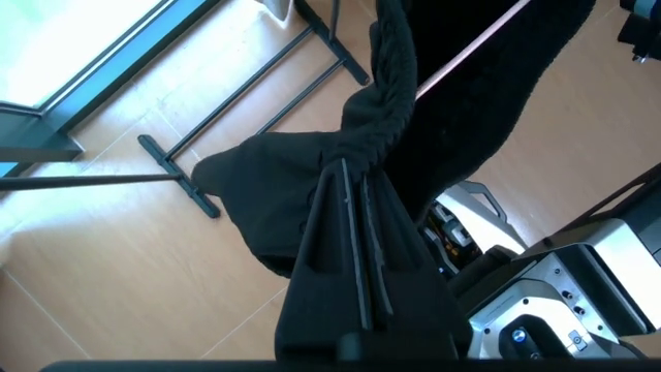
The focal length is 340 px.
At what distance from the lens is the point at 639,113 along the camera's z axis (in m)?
1.298

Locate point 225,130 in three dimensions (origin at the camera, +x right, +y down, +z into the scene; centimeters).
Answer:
(-37.4, -19.7, 121.8)

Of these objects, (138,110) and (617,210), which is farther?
(138,110)

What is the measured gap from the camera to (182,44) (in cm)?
120.0

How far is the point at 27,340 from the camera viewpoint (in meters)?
1.242

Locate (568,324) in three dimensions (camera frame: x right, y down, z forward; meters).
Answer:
(0.308, 0.181, 0.427)

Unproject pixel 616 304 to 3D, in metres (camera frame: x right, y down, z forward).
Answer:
(0.366, 0.153, 0.424)

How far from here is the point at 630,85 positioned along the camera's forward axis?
129.3 centimetres

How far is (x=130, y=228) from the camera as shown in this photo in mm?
1230

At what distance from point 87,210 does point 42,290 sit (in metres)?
0.350

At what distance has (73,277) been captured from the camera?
123.5cm

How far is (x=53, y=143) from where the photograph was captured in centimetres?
108.5

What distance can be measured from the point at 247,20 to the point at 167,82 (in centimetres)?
36.3

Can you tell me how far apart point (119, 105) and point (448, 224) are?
1232 mm

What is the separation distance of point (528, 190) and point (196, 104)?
1.303 m

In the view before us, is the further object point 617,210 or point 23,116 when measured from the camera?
point 23,116

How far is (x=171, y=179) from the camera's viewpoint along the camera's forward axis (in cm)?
113.9

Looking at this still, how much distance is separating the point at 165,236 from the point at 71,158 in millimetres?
427

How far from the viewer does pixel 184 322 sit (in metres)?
1.254

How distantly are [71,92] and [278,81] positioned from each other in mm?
717
